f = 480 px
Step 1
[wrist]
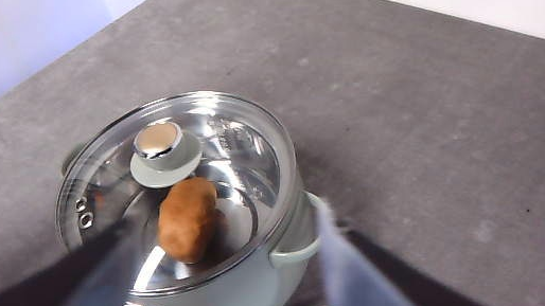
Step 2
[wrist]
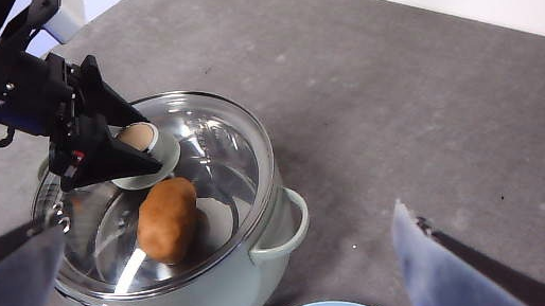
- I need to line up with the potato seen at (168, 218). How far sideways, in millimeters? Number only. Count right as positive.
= -62
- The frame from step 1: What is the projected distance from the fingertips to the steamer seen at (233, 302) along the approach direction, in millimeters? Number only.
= 217
